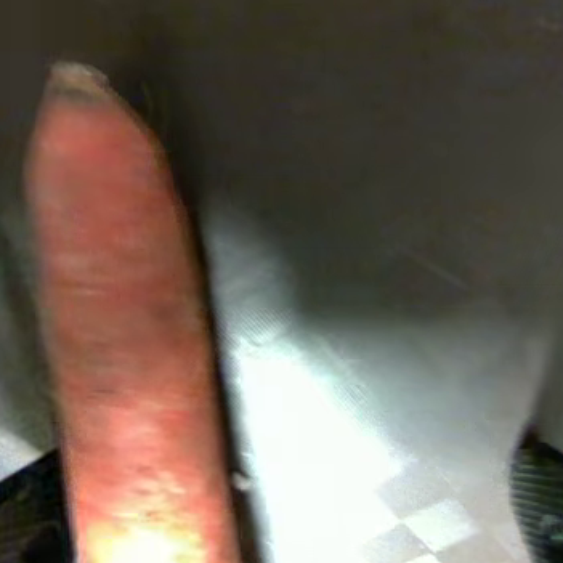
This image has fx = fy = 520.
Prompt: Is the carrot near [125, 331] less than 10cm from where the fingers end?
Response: yes

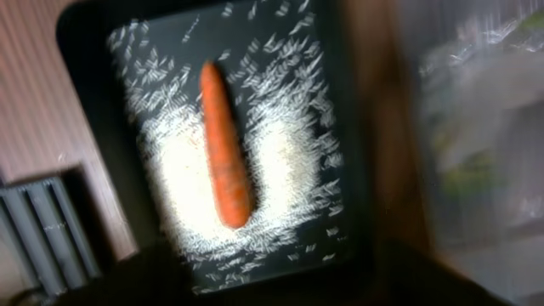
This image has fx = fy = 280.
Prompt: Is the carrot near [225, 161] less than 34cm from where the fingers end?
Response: yes

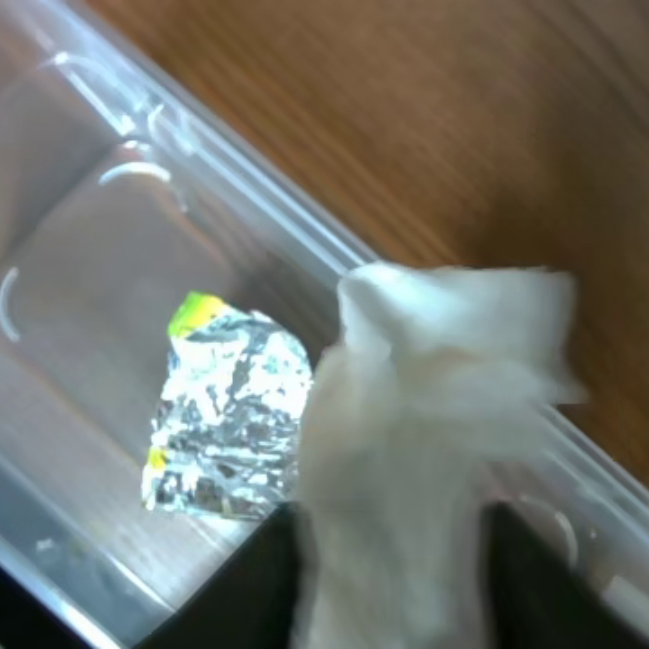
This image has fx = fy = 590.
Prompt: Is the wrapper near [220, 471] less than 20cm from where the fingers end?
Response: yes

